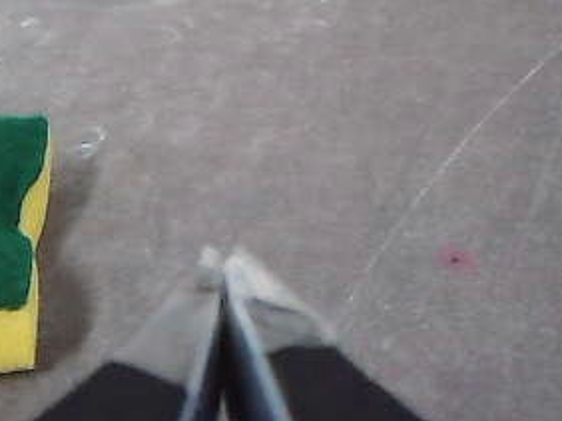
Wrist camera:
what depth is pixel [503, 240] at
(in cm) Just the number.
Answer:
31.4
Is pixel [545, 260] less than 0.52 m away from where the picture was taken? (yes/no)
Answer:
yes
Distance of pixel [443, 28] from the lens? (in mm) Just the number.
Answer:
426
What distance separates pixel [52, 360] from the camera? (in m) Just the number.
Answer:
0.283
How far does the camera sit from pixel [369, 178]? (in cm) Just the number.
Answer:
34.3
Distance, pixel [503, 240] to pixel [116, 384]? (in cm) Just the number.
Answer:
23.9
